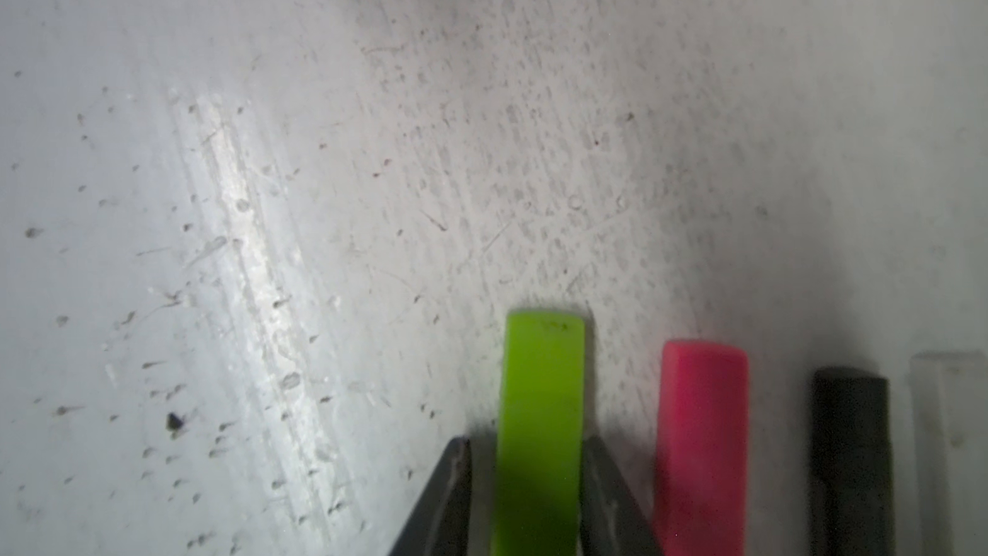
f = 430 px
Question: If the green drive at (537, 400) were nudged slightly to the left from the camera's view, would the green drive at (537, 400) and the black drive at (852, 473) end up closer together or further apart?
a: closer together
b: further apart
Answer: b

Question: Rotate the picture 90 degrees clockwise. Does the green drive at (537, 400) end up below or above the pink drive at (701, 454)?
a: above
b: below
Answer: a

